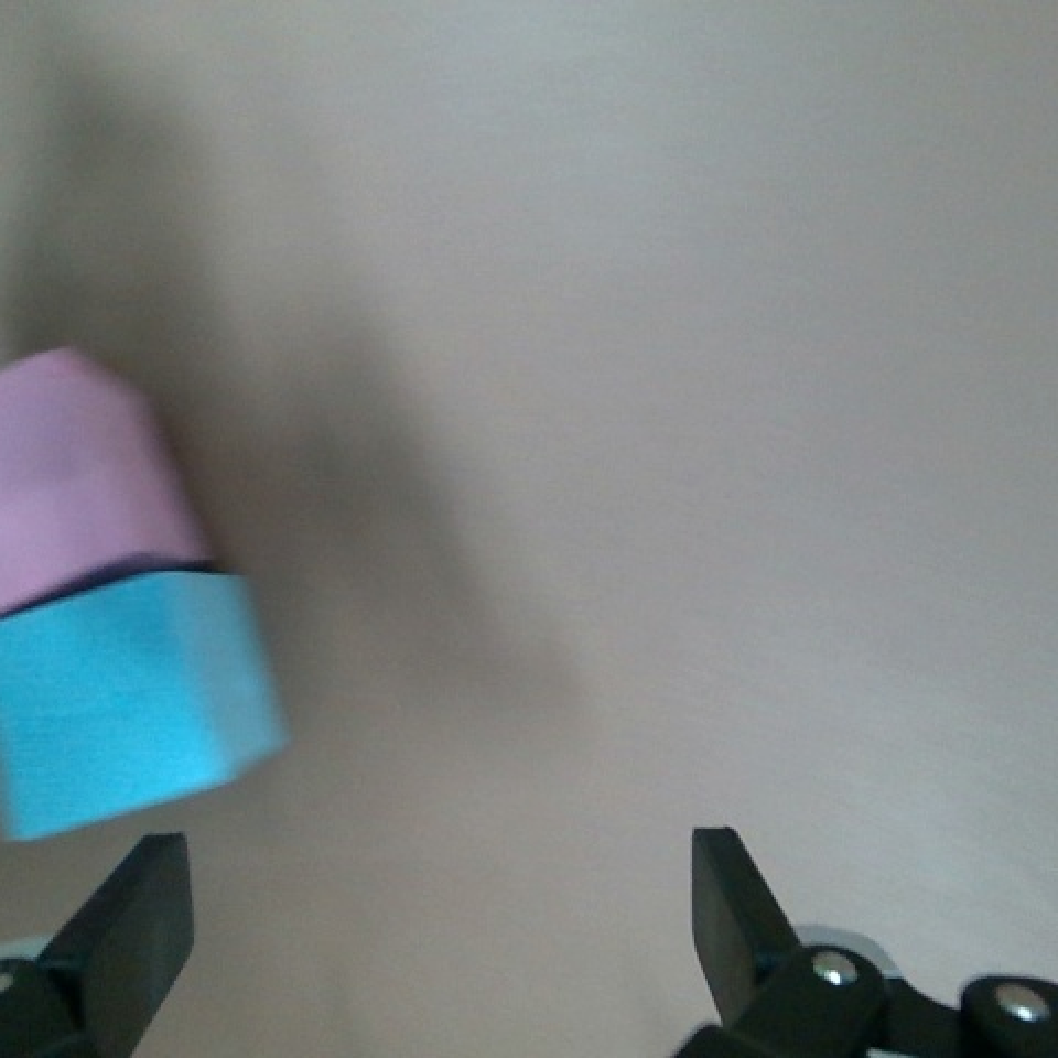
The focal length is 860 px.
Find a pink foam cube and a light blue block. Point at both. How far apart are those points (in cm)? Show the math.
Pink foam cube: at (25, 486), depth ~ 23.5 cm
Light blue block: at (124, 695), depth ~ 23.2 cm
Gap in the image plane ~ 6.4 cm
Depth gap = 23.5 - 23.2 = 0.3 cm
Total distance = sqrt(gap in the image plane**2 + depth gap**2) = sqrt(6.4**2 + 0.3**2) = 6.4 cm
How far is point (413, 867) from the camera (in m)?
0.280
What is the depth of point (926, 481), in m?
0.269
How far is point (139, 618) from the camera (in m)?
0.233
